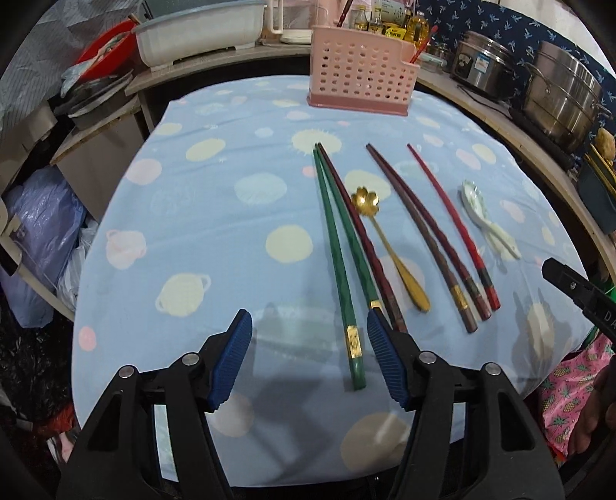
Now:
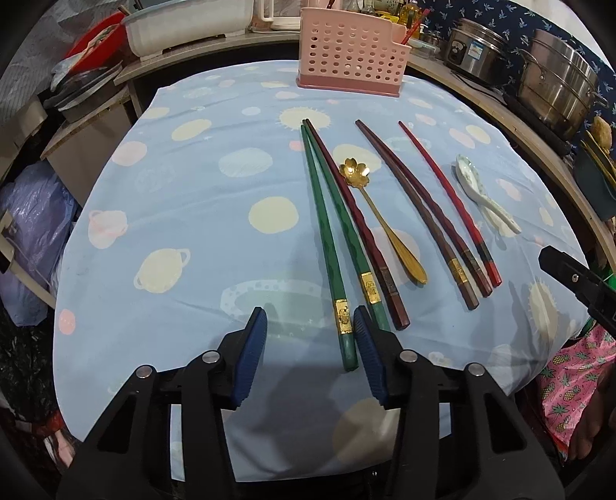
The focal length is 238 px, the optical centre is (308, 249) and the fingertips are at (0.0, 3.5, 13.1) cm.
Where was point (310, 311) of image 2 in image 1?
[323, 336]
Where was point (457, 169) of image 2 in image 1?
[463, 193]
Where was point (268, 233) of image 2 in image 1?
[284, 262]
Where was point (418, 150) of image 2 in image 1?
[425, 174]
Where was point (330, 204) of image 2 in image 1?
[342, 233]
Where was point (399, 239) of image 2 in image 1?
[406, 268]
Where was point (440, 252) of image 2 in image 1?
[444, 279]
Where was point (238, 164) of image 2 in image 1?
[253, 190]
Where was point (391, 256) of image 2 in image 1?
[398, 285]
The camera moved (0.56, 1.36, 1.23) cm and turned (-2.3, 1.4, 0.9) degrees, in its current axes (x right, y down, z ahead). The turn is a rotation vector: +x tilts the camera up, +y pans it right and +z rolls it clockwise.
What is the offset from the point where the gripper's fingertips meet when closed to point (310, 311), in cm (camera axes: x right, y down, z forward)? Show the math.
In image 1: (323, 336)
Lens distortion: too large to triangulate
Estimated depth ≈ 13.1 cm
Right of the camera = (x - centre x) · depth / focal length = (310 - 308) · 13.1 / 238 = 0.1 cm
Down from the camera = (y - centre y) · depth / focal length = (311 - 249) · 13.1 / 238 = 3.4 cm
Offset = (right, down, depth) - fingertips = (0.1, 3.4, 13.1) - (0.0, 3.5, 13.1) = (0.1, -0.1, 0.0) cm
Would closing now pinch that exact spot? yes
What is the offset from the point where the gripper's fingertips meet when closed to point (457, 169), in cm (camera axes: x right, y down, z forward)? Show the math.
In image 1: (463, 193)
Lens distortion: too large to triangulate
Estimated depth ≈ 21.0 cm
Right of the camera ≈ 16.1 cm
Down from the camera ≈ -8.8 cm
Offset = (right, down, depth) - fingertips = (16.1, -8.8, 21.0) - (0.0, 3.5, 13.1) = (16.1, -12.3, 7.9) cm
Would closing now pinch that exact spot? no
